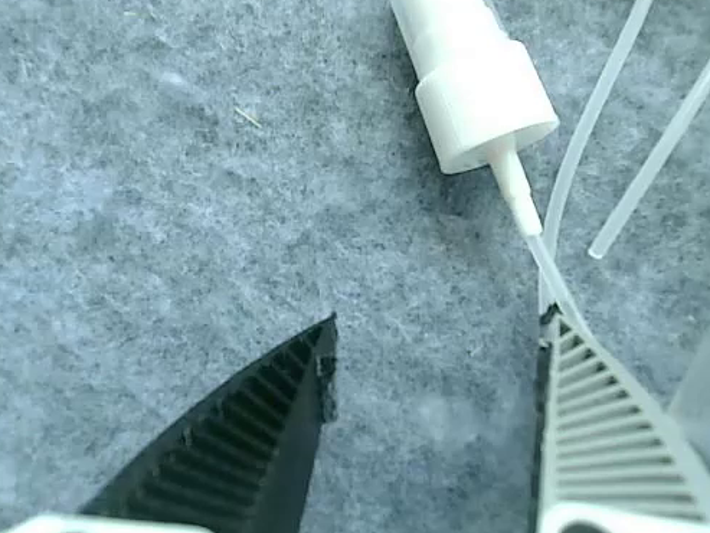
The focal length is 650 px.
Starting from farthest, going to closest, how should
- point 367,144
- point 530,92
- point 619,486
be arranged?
point 367,144, point 530,92, point 619,486

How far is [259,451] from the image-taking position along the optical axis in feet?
0.317

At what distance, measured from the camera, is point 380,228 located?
0.446 feet

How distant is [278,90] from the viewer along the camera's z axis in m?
0.137

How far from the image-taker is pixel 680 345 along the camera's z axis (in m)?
0.134

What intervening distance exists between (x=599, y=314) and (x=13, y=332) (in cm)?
12.2

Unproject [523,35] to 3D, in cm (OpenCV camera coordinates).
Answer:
(3.5, -4.9, 13.5)

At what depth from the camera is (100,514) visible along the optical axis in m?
0.081

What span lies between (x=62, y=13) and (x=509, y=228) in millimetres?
106

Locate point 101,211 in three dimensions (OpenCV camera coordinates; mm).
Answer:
(-54, -12, 138)

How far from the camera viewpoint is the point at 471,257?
0.444ft

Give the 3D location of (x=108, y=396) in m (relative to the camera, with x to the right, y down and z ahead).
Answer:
(-0.051, 0.027, 0.138)

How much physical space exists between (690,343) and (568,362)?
3.7 cm

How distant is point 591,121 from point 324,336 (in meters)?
0.071

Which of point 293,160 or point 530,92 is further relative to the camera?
point 293,160

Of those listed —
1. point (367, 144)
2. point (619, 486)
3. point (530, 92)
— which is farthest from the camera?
point (367, 144)

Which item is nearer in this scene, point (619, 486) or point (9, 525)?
point (619, 486)

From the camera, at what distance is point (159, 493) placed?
0.283 ft

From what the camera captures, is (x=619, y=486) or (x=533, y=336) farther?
(x=533, y=336)

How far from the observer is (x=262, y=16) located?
5.42 inches

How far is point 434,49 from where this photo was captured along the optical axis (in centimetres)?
11.9

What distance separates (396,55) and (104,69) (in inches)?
2.47
